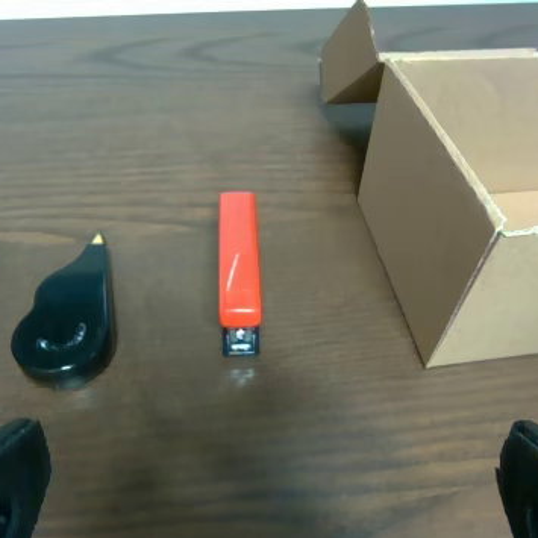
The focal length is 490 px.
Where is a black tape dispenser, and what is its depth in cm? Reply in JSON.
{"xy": [62, 340], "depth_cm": 23.2}
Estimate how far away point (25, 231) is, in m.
0.306
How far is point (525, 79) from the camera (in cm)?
28.2
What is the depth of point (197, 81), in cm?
44.1
